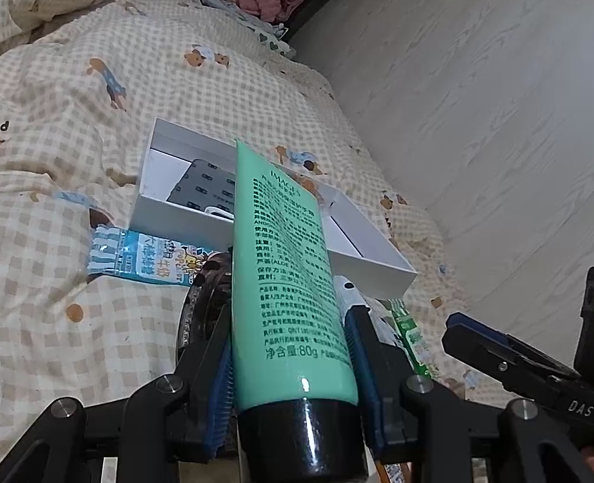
Q: In three-dimensional space, how far apart are the point at x=167, y=59 and the mint-green tube located at x=285, y=271 in mm? Roughly is fine. Just the number.
A: 488
Q: Which is the far one, the mint-green tube located at x=285, y=271 or the point at x=360, y=0?
A: point at x=360, y=0
Q: Could you figure out which of the point at x=15, y=149 and the point at x=351, y=172 is farther away?
A: point at x=351, y=172
Q: Estimate how far from the lens the point at x=164, y=247 is. In mm, please. Roughly is fine. Just the number.
A: 222
Q: Estimate how far from the lens the point at x=167, y=59 is. In mm, please. Roughly is fine. Just the number.
A: 462
Q: Which one is less deep in the scene, the point at x=419, y=220 or the point at x=252, y=434?
A: point at x=252, y=434
Q: What is the distance between the point at x=360, y=0 and the point at x=15, y=149, measured point to point in mm? Roughly is fine. Just the number.
A: 1548
